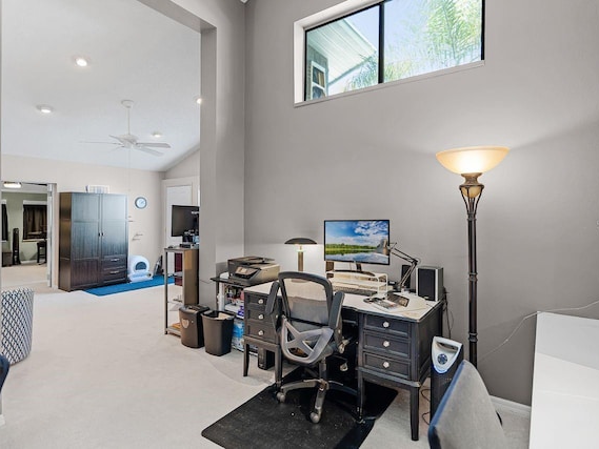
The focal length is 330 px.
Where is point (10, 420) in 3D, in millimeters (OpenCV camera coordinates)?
(-1901, 1288, 2215)

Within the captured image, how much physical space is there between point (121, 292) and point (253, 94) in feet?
14.3

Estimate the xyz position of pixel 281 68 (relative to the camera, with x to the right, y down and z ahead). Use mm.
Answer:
(-189, -1674, 3525)

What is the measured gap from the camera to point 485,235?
2382mm

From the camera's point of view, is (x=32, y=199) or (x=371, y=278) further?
(x=32, y=199)

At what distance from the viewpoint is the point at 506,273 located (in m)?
2.30

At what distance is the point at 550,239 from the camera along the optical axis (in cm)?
215

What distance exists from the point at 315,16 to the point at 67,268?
5923 millimetres

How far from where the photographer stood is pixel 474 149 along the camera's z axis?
2.01 m

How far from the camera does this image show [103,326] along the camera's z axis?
13.5 feet

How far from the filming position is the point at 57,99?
15.4ft

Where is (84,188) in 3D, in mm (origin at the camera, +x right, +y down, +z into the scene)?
(-4251, -710, 6633)

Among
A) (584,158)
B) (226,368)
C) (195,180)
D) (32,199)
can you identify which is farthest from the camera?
(32,199)

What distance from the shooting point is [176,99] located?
526 cm

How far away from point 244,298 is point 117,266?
16.5 ft

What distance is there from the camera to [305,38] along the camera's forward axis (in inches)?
140

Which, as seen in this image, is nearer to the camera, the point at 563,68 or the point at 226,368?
the point at 563,68

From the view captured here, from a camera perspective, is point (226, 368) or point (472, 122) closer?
point (472, 122)

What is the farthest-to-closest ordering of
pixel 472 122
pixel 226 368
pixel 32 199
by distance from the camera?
pixel 32 199 > pixel 226 368 > pixel 472 122

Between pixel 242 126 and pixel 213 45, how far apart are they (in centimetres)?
87

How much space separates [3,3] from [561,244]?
5.21 m

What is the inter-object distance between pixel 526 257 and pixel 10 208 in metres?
12.3

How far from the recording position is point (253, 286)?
301cm
